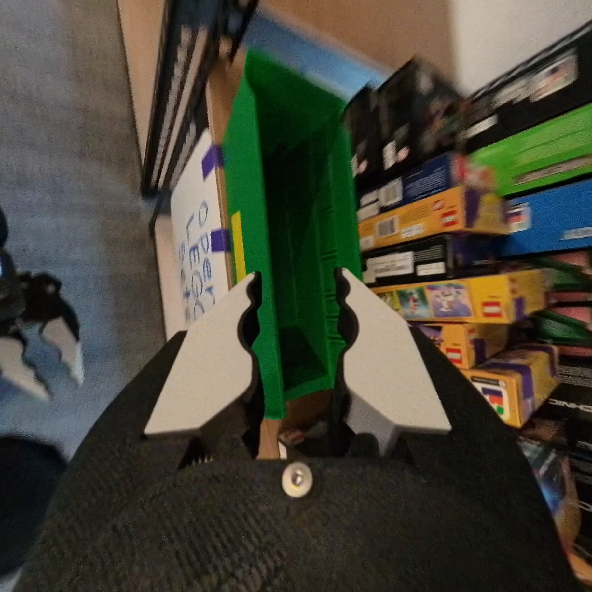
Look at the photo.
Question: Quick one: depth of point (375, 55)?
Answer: ~0.440 m

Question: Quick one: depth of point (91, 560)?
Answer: ~0.041 m

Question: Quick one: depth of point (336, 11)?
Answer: ~0.393 m

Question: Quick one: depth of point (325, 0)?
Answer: ~0.382 m

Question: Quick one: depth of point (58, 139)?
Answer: ~0.733 m

